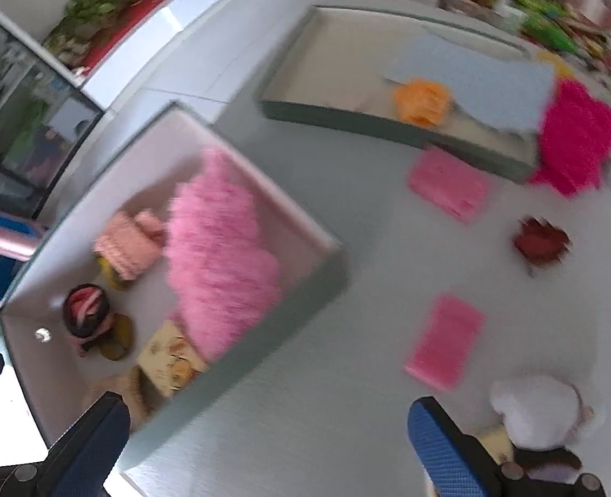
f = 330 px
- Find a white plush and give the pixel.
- <541, 413>
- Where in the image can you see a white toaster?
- white toaster not found
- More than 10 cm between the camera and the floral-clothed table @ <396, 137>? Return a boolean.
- floral-clothed table not found
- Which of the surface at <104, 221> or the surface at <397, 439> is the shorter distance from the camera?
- the surface at <397, 439>
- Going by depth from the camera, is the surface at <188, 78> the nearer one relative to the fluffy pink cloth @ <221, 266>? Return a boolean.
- false
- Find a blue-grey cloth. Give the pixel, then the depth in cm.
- <476, 82>, 30 cm
